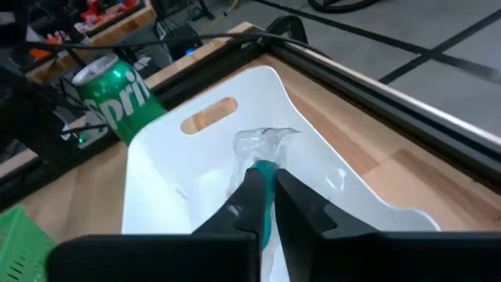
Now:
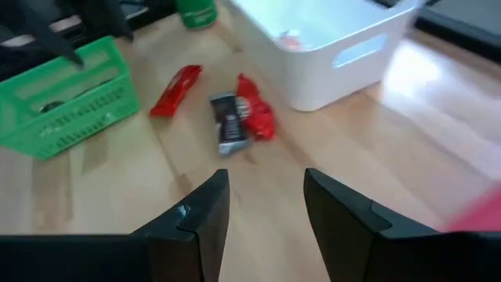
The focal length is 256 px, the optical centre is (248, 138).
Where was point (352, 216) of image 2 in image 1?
on the gripper
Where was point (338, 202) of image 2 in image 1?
on the gripper
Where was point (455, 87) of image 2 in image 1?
out of view
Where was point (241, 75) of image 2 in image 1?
out of view
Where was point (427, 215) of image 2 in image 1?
out of view
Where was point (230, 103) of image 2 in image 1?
out of view
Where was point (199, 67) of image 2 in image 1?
hidden
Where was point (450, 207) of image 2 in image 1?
out of view
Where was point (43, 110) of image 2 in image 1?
out of view
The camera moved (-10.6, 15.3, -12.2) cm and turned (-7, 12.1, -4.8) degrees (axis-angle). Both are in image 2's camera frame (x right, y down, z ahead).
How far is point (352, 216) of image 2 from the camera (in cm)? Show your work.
Same point in image 1: it moves with the camera, so can't triangulate
Depth by eye ≈ 6.9 cm
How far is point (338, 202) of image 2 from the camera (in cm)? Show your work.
Same point in image 1: it moves with the camera, so can't triangulate
Depth by eye ≈ 7.6 cm
